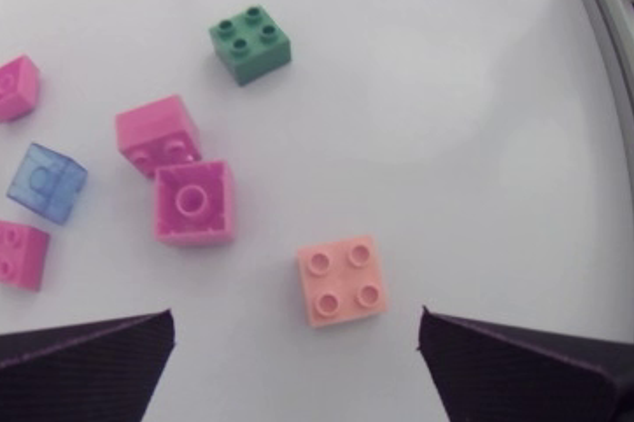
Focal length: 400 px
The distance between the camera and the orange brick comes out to 0.15 m.
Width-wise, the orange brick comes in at 0.03 m.
